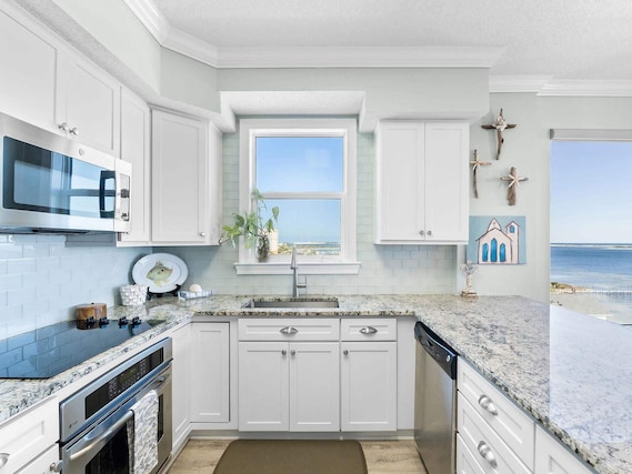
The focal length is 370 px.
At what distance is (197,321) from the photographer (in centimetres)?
245

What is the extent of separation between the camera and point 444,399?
1.81 meters

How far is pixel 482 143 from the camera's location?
297 centimetres

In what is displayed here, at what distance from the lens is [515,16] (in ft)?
7.10

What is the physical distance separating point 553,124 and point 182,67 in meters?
2.89

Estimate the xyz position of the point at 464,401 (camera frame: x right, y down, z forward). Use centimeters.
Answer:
(66, 72, 161)

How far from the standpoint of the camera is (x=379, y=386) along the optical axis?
242 centimetres

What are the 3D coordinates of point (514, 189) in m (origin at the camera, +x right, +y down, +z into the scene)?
(1.59, -0.38, 2.92)

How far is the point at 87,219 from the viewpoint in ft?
5.59

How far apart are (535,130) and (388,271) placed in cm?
166

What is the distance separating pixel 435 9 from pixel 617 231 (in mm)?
2553

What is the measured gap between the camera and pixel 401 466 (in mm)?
2203

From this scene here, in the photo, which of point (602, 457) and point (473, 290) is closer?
point (602, 457)

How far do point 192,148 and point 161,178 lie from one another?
12.1 inches

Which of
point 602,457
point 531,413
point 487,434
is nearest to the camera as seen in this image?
point 602,457

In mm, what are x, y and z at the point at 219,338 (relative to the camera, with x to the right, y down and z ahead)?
(-630, 661, 2451)

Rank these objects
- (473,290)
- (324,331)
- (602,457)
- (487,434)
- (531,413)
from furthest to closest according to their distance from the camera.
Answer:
(473,290)
(324,331)
(487,434)
(531,413)
(602,457)

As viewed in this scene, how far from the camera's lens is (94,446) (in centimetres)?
140

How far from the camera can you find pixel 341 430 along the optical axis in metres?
2.43

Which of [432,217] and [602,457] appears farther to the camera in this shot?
[432,217]

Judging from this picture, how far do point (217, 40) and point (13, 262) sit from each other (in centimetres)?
176

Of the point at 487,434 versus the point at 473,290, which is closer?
the point at 487,434

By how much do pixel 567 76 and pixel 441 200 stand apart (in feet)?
4.80
